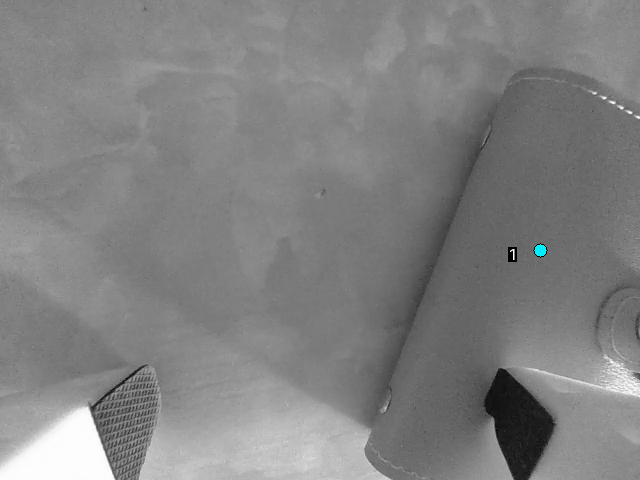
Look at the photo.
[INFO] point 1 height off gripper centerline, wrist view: up by 0.023m
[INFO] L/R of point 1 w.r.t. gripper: right
